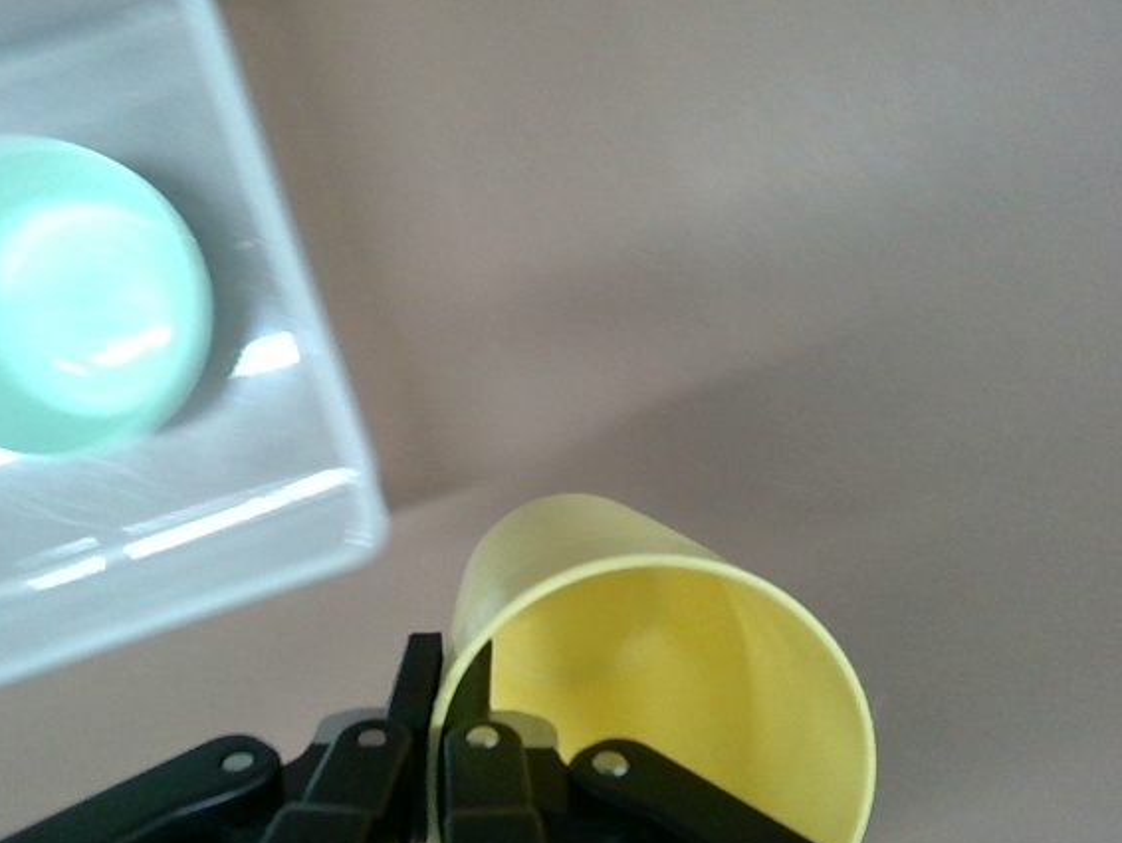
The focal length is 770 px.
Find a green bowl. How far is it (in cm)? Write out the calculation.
Location: (40, 302)
Edge pixels: (40, 139), (40, 453)
Apparent size = 453 - 139 = 314 px
True size ≈ 12.4 cm
Distance from the camera = focal length * true size / apparent size = 770 * 12.4 / 314 = 30.4 cm
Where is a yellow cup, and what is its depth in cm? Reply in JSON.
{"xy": [627, 633], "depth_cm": 21.9}
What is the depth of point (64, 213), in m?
0.328
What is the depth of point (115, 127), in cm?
32.6
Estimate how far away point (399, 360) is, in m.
0.345
